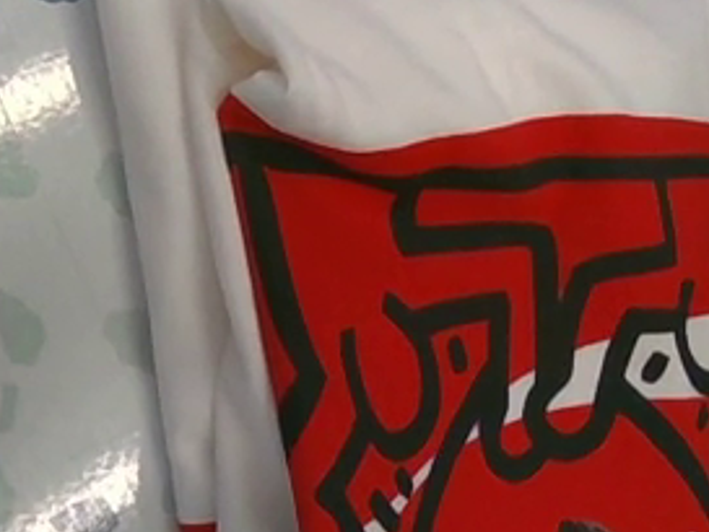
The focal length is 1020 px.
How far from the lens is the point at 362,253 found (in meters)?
0.24

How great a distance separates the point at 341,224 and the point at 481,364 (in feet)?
0.18

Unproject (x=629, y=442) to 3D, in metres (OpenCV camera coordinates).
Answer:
(0.078, 0.050, 0.286)

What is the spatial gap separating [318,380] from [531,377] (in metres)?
0.07

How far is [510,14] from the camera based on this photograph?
259 millimetres

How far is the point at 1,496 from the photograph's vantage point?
0.688ft

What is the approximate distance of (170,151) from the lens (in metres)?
0.23

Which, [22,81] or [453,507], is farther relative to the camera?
[453,507]

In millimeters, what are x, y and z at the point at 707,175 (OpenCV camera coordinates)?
(105, -26, 309)

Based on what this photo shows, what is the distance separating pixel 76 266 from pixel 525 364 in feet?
0.39

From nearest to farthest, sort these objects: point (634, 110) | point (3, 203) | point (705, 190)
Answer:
point (3, 203) < point (634, 110) < point (705, 190)

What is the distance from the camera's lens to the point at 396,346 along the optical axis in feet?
0.79

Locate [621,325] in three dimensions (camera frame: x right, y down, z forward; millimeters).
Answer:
(74, 17, 285)

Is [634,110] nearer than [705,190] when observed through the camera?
Yes

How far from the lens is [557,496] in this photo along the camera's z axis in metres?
0.27

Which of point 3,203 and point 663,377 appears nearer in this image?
point 3,203

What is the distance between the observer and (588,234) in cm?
27.7

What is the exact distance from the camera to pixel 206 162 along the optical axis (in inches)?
8.81

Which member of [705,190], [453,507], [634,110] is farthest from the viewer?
[705,190]

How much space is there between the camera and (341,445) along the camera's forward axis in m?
0.22

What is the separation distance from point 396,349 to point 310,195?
0.04 metres

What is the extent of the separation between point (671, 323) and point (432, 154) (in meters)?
0.10

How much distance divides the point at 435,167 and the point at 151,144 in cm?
6.7
